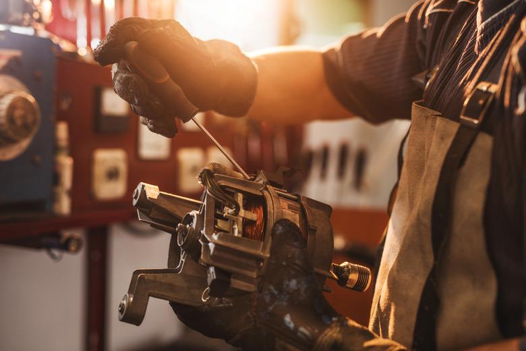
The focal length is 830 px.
how long is the thing, the screwdriver shaft
In centimeters, please.
Answer: Around 9.2 centimetres.
how long is the thing, the metal buckle
In centimeters, please.
Answer: Around 4.7 centimetres.
How long would a straight line from the metal buckle located at (477,104) to the screwdriver shaft located at (220,148) be (centimeters)?
Answer: Around 28.5 centimetres.
width of the work glove located at (183,65) (centimeters)?
Answer: Around 11.7 centimetres.
I'm curious how wide the screwdriver shaft is. In centimeters, please.
Answer: Around 0.4 centimetres.
When you look at this picture and think about how far things are from the camera, which would you say is nearer, the screwdriver shaft or the metal buckle?
Answer: The metal buckle.
